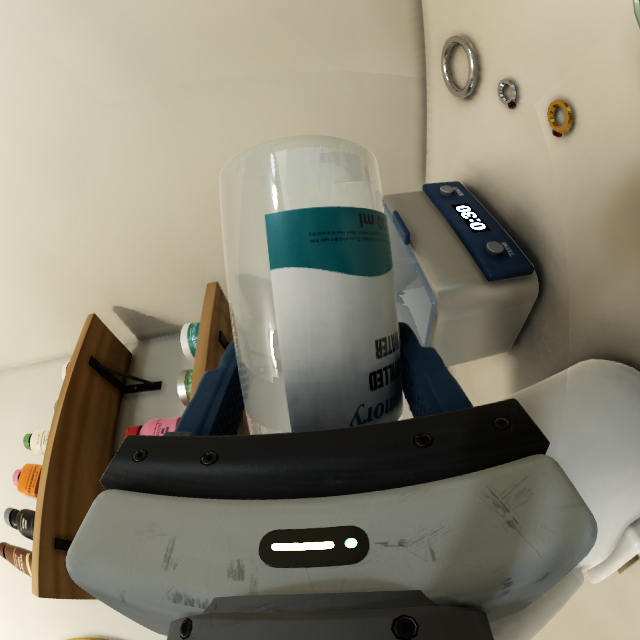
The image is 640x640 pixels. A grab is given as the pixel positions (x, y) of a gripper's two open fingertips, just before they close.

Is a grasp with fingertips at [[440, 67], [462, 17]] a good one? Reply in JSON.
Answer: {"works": false, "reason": "slips"}

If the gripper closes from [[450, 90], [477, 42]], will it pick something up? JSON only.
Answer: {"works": true}

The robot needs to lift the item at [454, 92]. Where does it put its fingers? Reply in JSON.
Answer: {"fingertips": [[459, 28], [463, 104]]}

